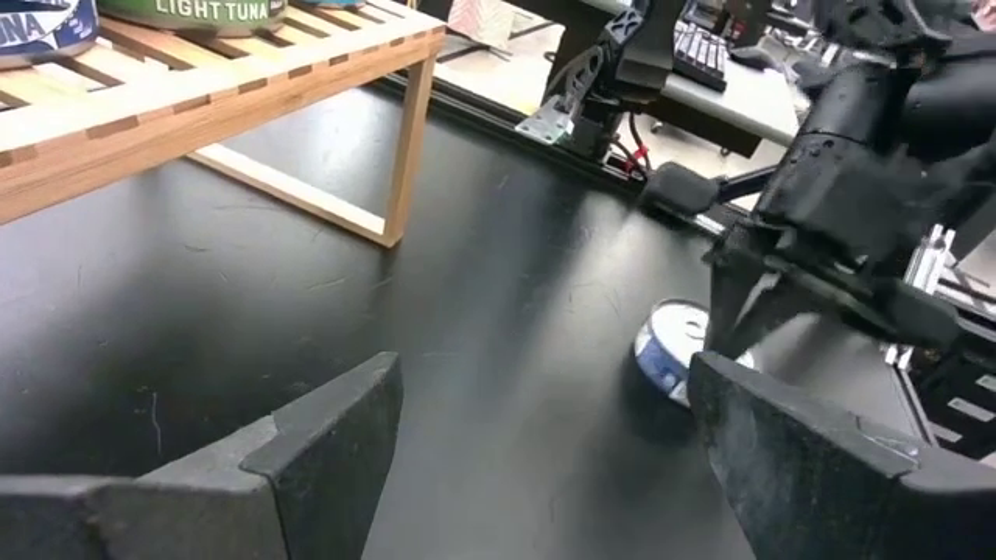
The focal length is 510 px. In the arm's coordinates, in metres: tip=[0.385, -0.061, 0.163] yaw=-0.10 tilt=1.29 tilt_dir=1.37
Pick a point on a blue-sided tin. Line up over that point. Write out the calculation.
Blue-sided tin: at (671, 346)
Spot straight below the gripper: below the image
Offset right in the image ≈ 0.151 m
Offset up in the image ≈ 0.175 m
Image right, in the arm's axes = (cos(yaw), sin(yaw)) = (cos(-0.10), sin(-0.10)) = (0.995, -0.100)
Image up, in the arm's axes = (-sin(yaw), cos(yaw)) = (0.100, 0.995)
Move = offset right × image right + offset up × image up = 0.151 × (0.995, -0.100) + 0.175 × (0.100, 0.995) = (0.168, 0.159) m
Goal = tip + move = (0.385, -0.061) + (0.168, 0.159) = (0.553, 0.098) m
Length of the move = √(0.168² + 0.159²) = 0.231 m
Lined up before moving (within 0.02 m)? 0.231 ≥ 0.02, so no
